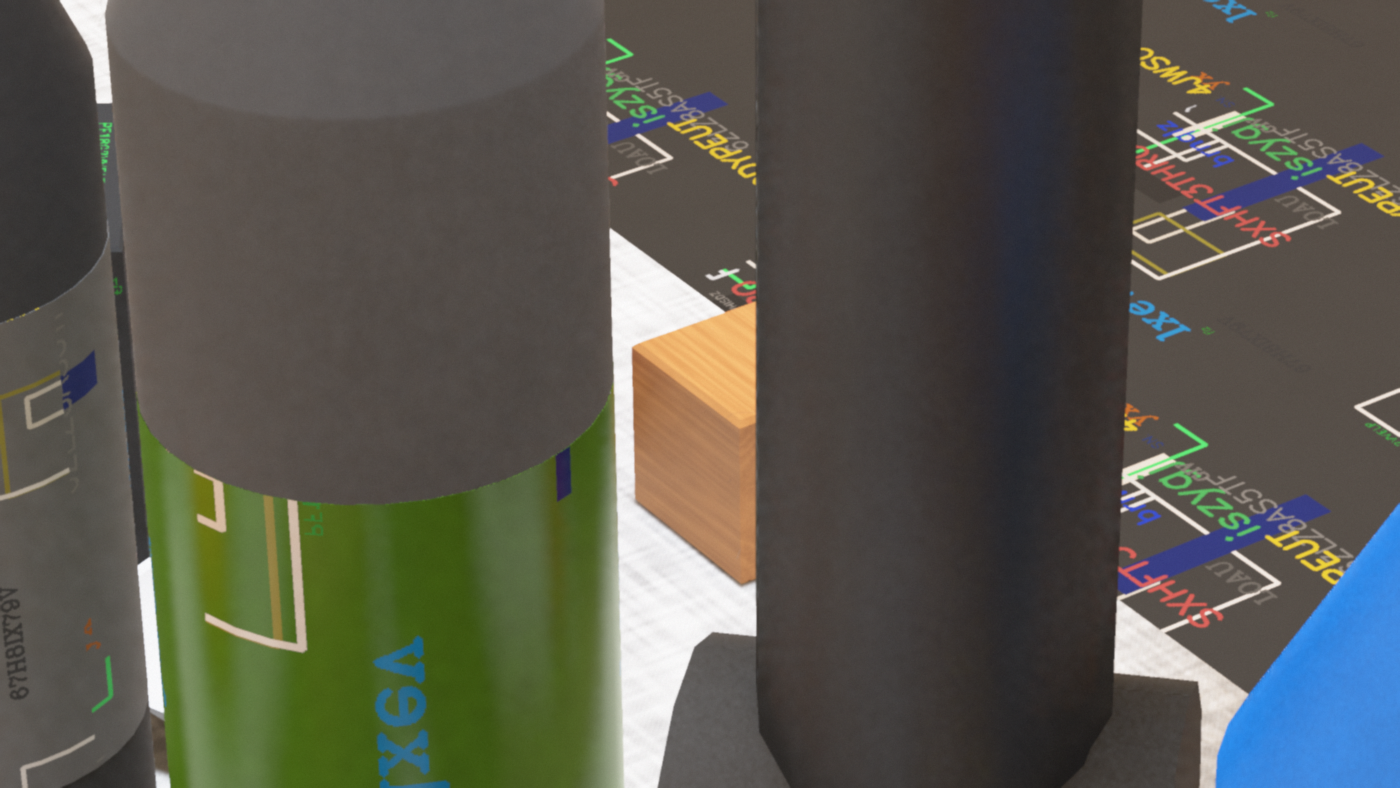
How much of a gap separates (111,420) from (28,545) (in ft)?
0.10

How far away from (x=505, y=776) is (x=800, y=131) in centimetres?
23.7

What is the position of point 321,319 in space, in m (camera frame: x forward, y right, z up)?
(0.832, -0.065, 0.013)

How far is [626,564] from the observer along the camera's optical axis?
3.664 ft

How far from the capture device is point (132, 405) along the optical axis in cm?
109.2

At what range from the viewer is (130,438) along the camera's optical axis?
1097 millimetres

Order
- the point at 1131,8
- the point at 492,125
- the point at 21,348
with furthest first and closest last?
1. the point at 21,348
2. the point at 492,125
3. the point at 1131,8

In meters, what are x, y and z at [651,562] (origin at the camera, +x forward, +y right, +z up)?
(1.117, -0.011, -0.039)

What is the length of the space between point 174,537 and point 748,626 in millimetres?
243

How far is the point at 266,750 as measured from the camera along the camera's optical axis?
0.89 meters

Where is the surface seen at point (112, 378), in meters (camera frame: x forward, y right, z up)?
(0.954, -0.116, 0.003)

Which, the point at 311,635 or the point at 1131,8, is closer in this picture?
the point at 1131,8

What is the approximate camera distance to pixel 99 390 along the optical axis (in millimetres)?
947

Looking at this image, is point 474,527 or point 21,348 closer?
point 474,527

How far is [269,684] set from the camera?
87.7 centimetres

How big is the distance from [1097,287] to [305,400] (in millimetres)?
192

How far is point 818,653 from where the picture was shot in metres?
0.73

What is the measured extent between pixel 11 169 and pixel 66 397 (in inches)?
2.14

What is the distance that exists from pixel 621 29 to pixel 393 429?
2.42m

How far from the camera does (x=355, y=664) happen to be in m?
0.87

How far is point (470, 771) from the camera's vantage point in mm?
886

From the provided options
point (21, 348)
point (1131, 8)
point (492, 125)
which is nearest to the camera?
point (1131, 8)
